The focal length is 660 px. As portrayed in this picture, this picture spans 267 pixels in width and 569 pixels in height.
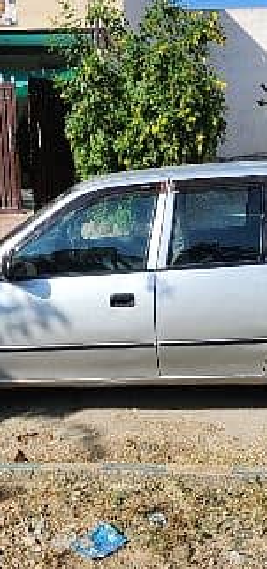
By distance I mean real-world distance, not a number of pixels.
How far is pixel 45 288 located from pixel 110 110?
622cm

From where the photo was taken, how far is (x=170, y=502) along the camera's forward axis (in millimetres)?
3186

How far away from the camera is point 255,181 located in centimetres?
405

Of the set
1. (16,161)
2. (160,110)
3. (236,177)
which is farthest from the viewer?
(16,161)

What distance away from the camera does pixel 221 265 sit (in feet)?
13.0

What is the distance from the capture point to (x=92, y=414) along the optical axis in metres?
4.36

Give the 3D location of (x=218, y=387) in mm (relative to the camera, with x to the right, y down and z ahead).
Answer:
(622, 770, 4781)

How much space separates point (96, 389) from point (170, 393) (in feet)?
1.79

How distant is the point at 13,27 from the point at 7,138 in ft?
10.9

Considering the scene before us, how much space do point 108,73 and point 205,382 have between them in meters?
6.65

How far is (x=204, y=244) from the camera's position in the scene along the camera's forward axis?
158 inches

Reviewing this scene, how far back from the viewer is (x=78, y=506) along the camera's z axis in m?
3.17

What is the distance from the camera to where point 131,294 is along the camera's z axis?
3.94m

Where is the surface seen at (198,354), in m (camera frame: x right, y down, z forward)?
(0.40, 0.44, 4.01)

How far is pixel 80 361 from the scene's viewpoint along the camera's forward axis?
4.07m

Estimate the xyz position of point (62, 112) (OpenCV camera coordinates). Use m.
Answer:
(-1.37, -3.27, 13.09)

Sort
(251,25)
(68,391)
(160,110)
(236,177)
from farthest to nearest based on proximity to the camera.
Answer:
(251,25) > (160,110) > (68,391) > (236,177)

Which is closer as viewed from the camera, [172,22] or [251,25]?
[172,22]

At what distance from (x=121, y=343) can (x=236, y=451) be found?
938 millimetres

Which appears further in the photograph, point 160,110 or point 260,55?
point 260,55

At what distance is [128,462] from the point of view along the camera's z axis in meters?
3.63

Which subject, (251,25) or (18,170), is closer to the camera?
(18,170)

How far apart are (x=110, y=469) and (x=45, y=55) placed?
13461 millimetres
